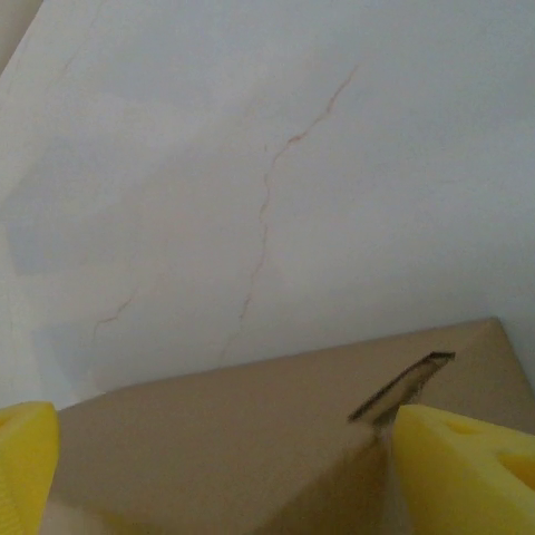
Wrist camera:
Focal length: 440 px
pointing at the cardboard @ (250, 448): required horizontal and vertical move
Report lengths in mm. A rough figure will do.
Answer: 7 mm right; 22 mm down
Project the fingertip-to-cardboard @ (250, 448) vector onto the approach axis: how long is it, in mm? A rough figure will do.
Answer: 13 mm
